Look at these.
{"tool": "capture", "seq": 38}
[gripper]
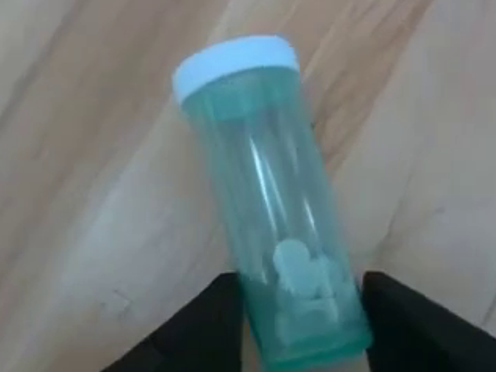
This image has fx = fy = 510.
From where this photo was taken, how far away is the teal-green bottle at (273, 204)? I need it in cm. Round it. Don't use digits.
Ten centimetres
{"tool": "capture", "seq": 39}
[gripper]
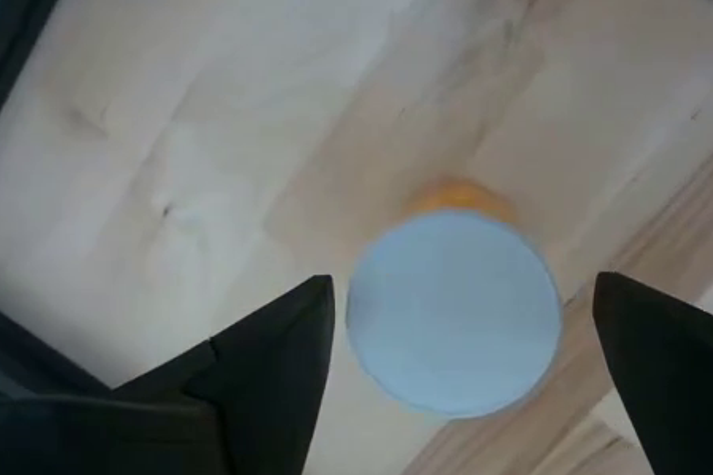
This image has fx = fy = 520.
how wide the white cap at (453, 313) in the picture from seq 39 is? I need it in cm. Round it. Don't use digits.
Five centimetres
